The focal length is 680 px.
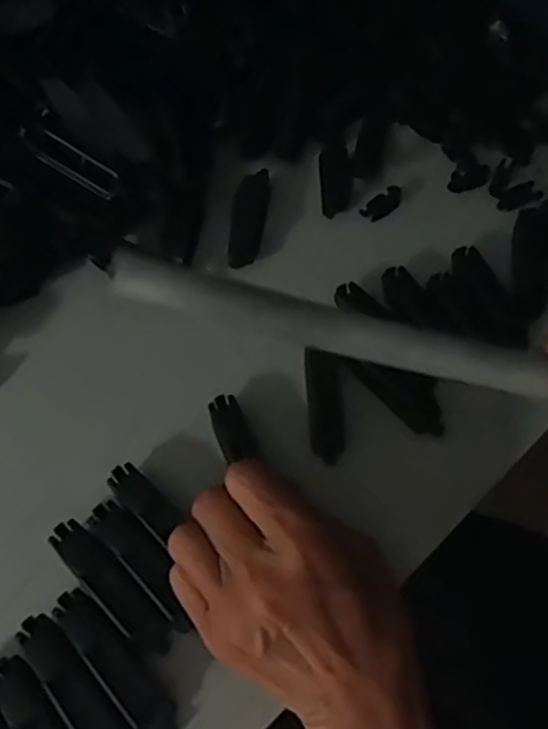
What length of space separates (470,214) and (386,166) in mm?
67

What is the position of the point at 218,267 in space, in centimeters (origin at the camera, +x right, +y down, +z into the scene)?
(-3.4, -6.1, 41.5)

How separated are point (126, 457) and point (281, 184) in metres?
0.206

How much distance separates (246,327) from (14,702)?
190 millimetres

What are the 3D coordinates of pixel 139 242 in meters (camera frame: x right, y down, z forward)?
(-0.080, -0.074, 0.402)

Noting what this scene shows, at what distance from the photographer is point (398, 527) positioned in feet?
1.158

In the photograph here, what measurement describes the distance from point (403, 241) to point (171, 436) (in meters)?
0.191

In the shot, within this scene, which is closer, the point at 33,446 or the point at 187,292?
the point at 187,292

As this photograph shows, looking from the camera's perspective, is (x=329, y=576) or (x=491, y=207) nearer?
(x=329, y=576)

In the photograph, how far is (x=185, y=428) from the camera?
14.48 inches

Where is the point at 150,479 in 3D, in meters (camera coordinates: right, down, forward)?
(-0.064, 0.059, 0.356)

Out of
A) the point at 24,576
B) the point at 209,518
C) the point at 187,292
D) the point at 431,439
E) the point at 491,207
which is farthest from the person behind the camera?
the point at 491,207

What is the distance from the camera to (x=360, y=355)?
0.267m

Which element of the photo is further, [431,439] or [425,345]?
[431,439]

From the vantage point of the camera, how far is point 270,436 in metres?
0.368

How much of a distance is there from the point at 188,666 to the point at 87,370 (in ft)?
0.528

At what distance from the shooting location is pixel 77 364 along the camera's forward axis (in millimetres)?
382

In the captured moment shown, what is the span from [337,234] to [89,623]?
10.31 inches

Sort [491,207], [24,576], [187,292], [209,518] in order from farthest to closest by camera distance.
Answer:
[491,207] > [24,576] > [209,518] > [187,292]

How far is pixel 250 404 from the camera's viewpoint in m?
0.370

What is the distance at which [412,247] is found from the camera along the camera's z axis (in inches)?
16.70

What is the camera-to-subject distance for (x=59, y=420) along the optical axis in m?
0.369

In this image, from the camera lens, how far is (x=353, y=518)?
355 mm
